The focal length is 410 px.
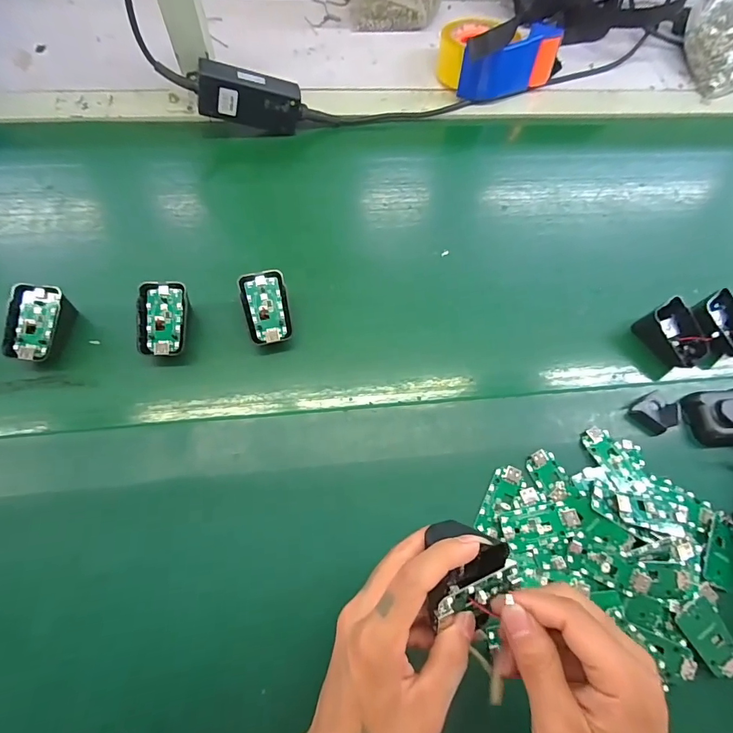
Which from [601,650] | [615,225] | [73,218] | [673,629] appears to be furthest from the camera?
[615,225]

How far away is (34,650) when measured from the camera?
302 mm

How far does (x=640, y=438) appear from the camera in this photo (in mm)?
393

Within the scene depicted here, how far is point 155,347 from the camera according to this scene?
1.249 ft

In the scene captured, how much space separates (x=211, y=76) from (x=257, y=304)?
0.278m

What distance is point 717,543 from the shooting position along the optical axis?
35.9 cm

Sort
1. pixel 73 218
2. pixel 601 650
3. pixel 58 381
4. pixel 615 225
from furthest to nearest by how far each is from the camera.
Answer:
pixel 615 225, pixel 73 218, pixel 58 381, pixel 601 650

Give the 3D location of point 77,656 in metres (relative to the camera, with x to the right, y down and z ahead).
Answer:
(-0.212, 0.213, 0.299)

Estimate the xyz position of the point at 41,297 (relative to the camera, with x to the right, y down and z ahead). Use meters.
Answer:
(-0.304, -0.065, 0.381)

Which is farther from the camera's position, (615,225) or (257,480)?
(615,225)

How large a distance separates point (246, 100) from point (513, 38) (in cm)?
36.9

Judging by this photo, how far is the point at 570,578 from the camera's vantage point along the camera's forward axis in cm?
33.4

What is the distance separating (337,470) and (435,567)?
15.1 cm

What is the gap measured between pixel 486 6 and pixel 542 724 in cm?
91.5

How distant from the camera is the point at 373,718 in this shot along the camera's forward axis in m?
0.207

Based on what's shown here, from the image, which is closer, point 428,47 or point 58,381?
point 58,381

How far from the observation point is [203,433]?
35.8 cm

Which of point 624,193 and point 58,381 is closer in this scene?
point 58,381

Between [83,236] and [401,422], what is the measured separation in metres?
0.397

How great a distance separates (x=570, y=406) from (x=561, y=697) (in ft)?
0.807

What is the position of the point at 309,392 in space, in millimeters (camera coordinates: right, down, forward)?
(-55, 25, 392)

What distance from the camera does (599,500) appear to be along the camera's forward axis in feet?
1.142

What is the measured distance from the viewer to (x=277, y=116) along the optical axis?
49.7 cm
